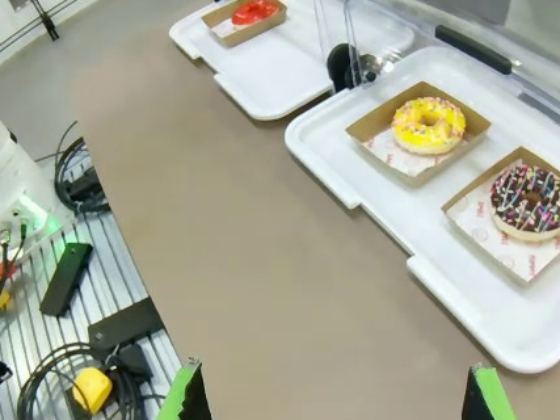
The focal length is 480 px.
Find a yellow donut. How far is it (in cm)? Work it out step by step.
Pixel: (430, 125)
Edge pixels: (392, 126), (464, 126)
Size in the image = 464 - 392 = 72 px
Real size ~ 9.3 cm
Depth = focal length * real size / size in the image = 480 * 9.3 / 72 = 62.0 cm
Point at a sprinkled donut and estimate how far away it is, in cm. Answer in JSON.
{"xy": [531, 206], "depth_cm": 47.3}
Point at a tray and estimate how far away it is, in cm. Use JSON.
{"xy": [529, 324], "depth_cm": 43.8}
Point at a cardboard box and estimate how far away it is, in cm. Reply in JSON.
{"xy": [371, 131], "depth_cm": 62.2}
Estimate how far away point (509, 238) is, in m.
0.492
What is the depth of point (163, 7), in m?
3.076
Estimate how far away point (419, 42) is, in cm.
70.5
